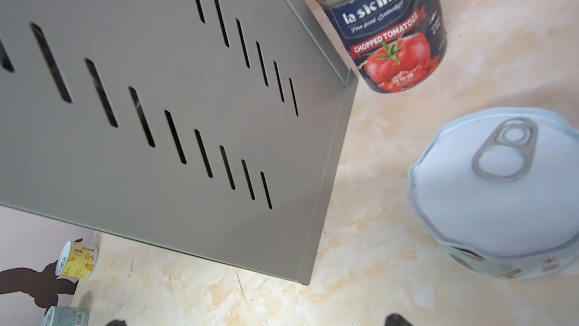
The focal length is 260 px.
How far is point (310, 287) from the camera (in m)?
0.240
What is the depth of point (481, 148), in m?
0.138
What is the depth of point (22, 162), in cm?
10.4
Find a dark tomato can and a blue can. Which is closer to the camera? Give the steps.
Dark tomato can: at (385, 31), depth ~ 19.9 cm
Blue can: at (512, 189), depth ~ 12.4 cm
Compare the depths: 12.4 < 19.9
Closer: blue can
